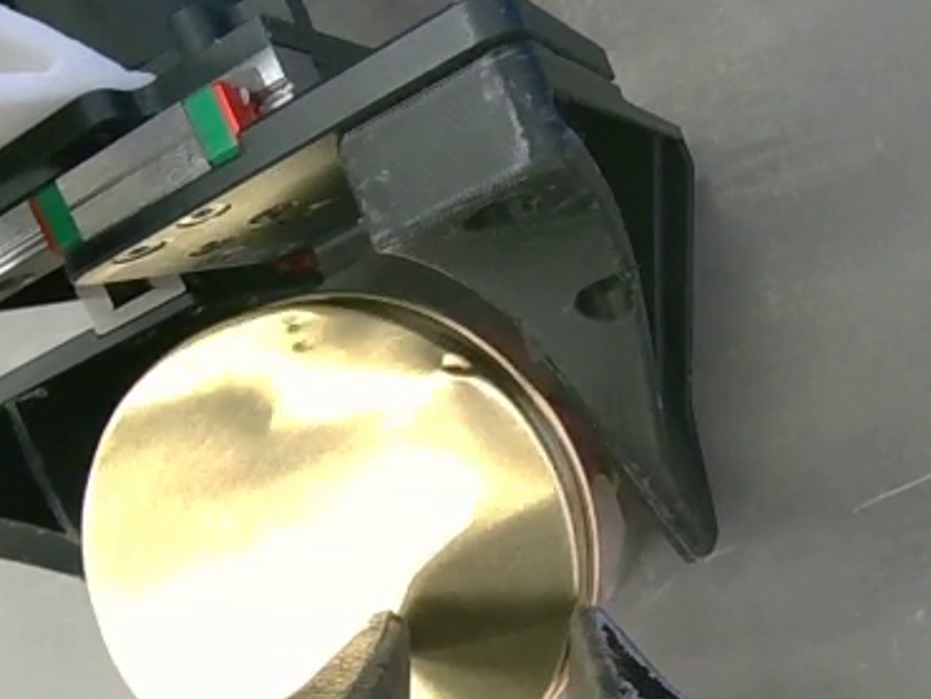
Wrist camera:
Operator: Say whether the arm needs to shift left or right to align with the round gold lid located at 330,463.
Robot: left
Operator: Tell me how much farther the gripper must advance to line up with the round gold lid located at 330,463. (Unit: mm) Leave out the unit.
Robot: 21
